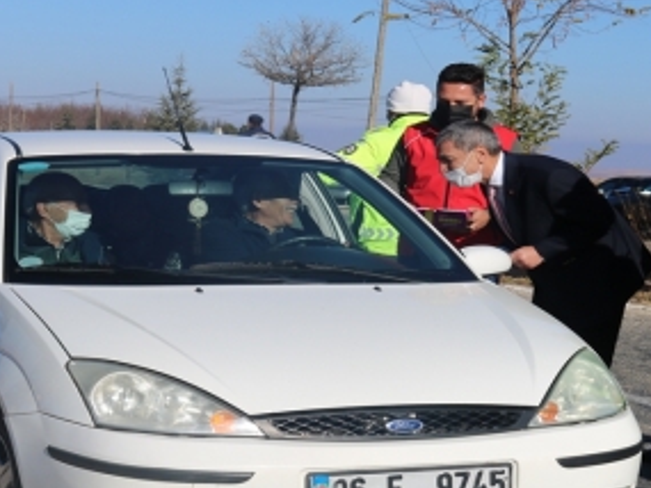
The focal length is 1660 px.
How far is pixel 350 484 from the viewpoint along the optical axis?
4.44 metres

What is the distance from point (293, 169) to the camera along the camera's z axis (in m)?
6.19

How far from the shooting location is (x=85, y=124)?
257 feet

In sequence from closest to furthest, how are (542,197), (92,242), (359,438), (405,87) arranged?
(359,438) → (92,242) → (542,197) → (405,87)

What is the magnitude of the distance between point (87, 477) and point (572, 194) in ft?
9.89

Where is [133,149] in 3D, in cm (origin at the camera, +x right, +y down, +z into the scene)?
(-70, -34, 609)

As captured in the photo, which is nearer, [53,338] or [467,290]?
[53,338]

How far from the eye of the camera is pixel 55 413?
457 centimetres

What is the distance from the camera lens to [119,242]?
5.58 meters

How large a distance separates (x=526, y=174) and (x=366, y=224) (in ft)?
3.50

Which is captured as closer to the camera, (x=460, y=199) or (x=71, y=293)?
(x=71, y=293)

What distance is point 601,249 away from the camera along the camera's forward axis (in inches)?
272

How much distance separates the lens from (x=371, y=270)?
5.75 meters

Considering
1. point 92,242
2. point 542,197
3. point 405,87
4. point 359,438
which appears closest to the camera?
point 359,438

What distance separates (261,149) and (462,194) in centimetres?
135

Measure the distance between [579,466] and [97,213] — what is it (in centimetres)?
192

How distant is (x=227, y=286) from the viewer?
5.35m

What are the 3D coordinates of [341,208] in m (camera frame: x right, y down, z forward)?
(0.06, -0.13, 6.20)

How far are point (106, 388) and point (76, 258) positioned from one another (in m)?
1.01

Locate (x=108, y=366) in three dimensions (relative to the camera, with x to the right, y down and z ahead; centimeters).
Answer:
(-60, 34, 458)

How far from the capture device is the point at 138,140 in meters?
6.31

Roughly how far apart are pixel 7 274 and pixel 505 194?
2427 millimetres

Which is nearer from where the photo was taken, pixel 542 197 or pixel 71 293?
pixel 71 293
